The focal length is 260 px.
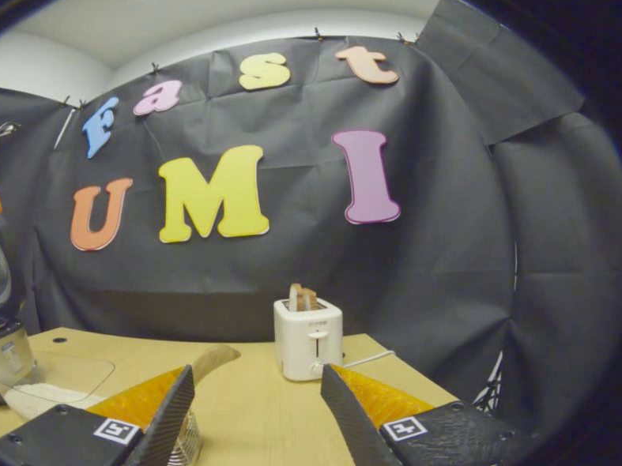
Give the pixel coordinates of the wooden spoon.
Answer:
(216,358)

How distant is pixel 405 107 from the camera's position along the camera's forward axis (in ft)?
2.262

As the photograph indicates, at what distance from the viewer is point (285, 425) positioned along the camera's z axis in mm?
272

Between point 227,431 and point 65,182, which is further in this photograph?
point 65,182

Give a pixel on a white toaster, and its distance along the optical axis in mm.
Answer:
[308, 339], 427 mm

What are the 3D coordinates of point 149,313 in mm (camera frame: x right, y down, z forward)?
(-497, 284, 634)

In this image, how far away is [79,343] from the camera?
464 mm

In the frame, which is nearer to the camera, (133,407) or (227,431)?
(133,407)

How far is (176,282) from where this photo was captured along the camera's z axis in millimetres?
647

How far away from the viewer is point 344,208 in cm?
65.5

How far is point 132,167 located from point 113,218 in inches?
9.13

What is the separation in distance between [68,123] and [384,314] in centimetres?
188.4

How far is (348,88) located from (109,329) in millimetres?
1283

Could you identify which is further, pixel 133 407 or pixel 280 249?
pixel 280 249

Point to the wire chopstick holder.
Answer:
(185, 445)

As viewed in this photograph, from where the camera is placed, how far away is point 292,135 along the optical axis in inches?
28.04

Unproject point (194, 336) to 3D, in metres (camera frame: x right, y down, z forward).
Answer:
(-0.344, 0.356, 0.642)

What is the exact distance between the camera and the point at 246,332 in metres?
0.649

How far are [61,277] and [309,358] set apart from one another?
3.360 feet

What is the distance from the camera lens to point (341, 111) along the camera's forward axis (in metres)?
0.717
